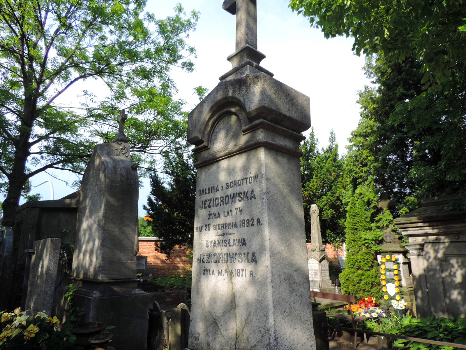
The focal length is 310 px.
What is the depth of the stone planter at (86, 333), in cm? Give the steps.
Opposite edges: (70, 331), (105, 327)
True size ≈ 38.6 cm
Size in the image = √((105 − 70)² + (331 − 327)²) = 35 px
Depth = focal length × true size / size in the image = 310 × 38.6 / 35 = 341.9 cm
